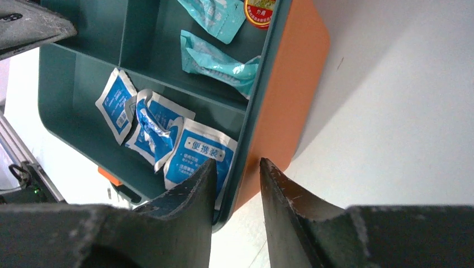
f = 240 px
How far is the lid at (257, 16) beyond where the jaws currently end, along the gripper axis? roughly 7.9 centimeters
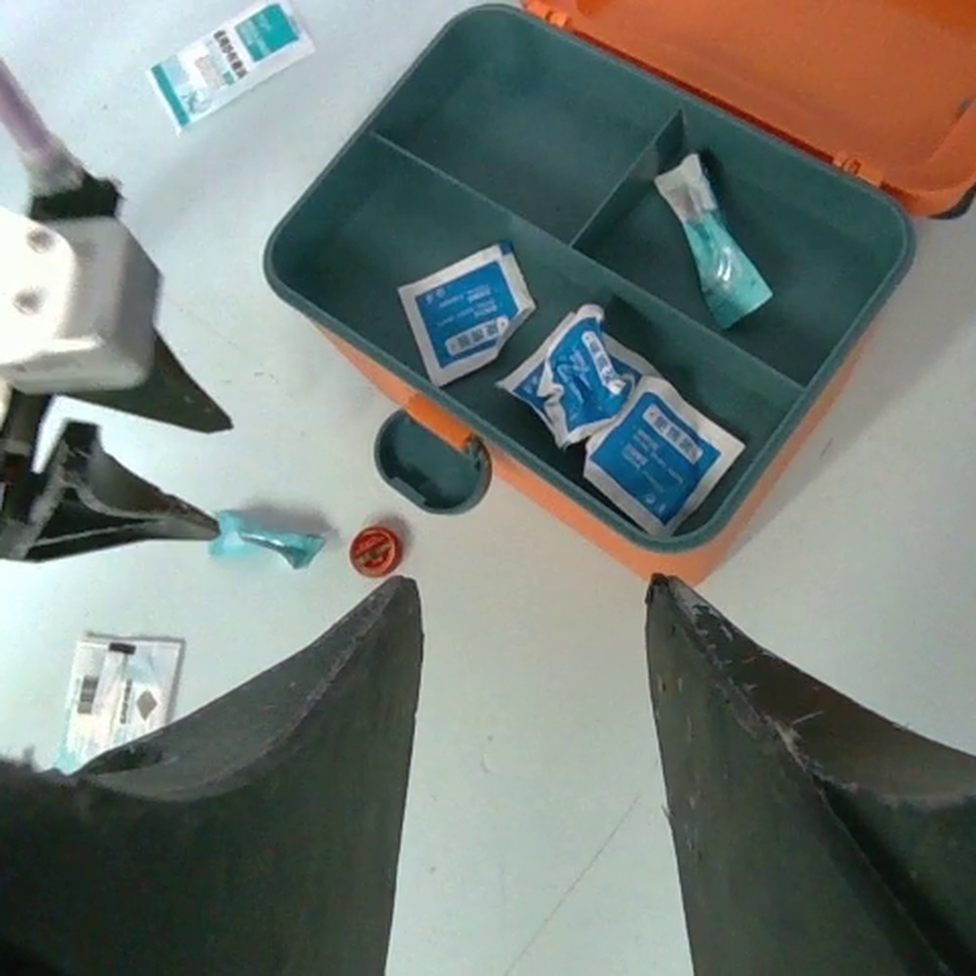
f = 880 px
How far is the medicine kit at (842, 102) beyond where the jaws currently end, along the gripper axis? roughly 28.2 centimeters
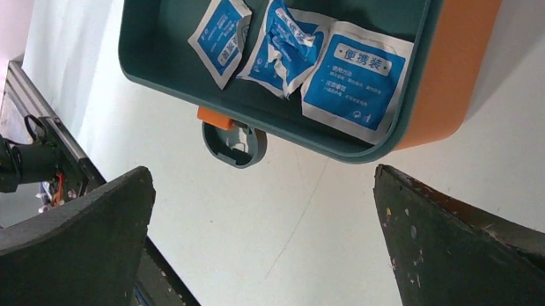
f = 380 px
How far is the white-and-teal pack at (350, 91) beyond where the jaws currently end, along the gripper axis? roughly 4.5 centimeters
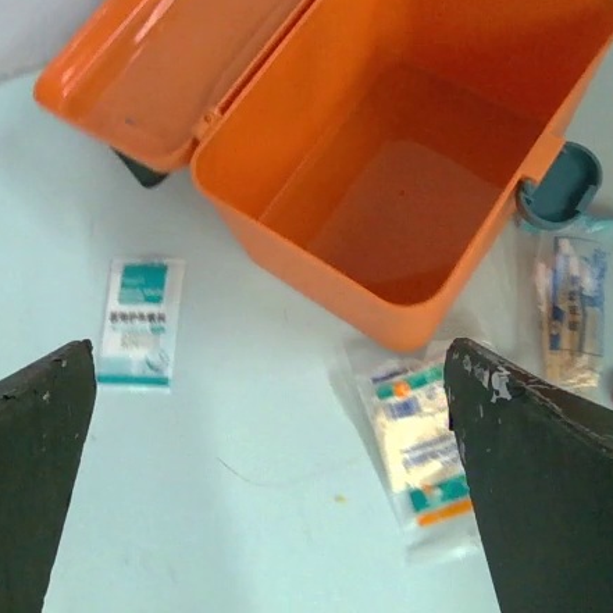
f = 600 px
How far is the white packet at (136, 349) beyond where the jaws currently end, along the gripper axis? roughly 16.1 centimeters
